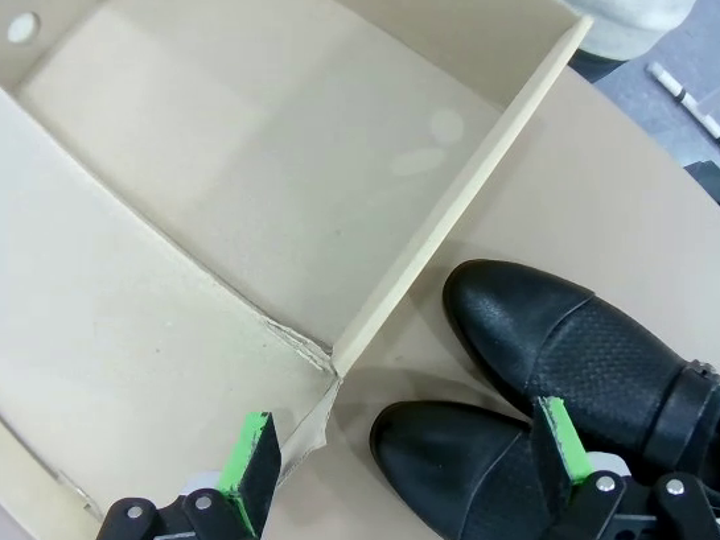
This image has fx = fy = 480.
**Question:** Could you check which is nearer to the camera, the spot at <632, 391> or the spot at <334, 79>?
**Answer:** the spot at <632, 391>

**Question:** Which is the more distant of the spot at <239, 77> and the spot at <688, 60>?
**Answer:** the spot at <688, 60>

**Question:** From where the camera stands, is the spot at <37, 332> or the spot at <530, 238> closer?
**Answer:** the spot at <37, 332>

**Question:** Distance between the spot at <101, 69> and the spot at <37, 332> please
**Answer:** 8.1in

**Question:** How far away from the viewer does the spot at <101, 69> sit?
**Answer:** 11.8in

